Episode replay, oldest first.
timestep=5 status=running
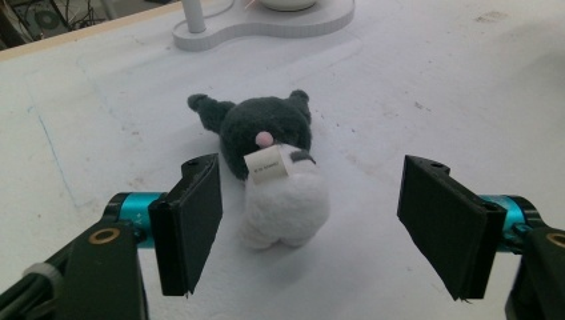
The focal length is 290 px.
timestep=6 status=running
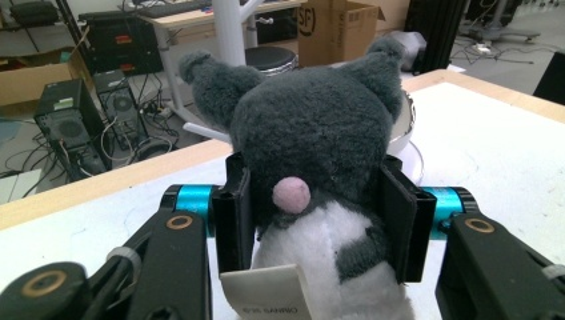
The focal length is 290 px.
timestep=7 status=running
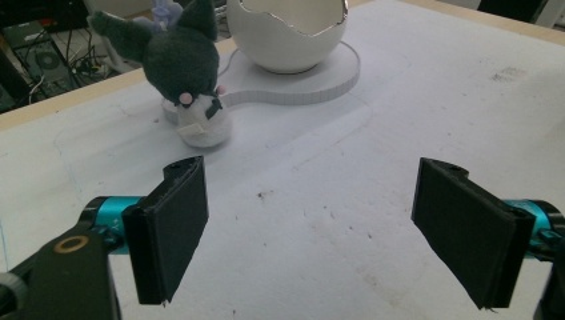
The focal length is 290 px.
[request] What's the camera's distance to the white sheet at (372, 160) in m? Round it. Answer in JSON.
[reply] {"estimate_m": 0.26}
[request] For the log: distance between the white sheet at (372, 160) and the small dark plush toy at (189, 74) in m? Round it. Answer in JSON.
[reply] {"estimate_m": 0.17}
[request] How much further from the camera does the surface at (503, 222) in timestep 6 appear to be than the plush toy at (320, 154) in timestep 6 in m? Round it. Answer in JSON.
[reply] {"estimate_m": 0.21}
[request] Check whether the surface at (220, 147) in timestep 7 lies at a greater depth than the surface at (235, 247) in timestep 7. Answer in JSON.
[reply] {"estimate": true}
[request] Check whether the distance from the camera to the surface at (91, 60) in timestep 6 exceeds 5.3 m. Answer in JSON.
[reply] {"estimate": false}
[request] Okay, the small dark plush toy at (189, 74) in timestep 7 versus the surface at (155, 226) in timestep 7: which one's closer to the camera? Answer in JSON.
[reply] {"estimate": "surface at (155, 226) in timestep 7"}
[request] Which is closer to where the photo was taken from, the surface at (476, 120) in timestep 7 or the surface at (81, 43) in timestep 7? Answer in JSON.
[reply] {"estimate": "surface at (476, 120) in timestep 7"}
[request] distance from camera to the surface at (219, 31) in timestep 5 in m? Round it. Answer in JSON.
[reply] {"estimate_m": 0.34}
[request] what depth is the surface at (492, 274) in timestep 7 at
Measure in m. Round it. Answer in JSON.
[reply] {"estimate_m": 0.07}
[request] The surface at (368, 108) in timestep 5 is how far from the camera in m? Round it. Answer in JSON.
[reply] {"estimate_m": 0.27}
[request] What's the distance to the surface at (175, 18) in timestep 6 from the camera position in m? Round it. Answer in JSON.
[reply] {"estimate_m": 1.22}
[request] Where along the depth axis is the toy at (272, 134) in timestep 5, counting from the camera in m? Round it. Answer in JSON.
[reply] {"estimate_m": 0.17}
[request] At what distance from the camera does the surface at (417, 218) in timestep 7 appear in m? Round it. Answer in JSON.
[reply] {"estimate_m": 0.10}
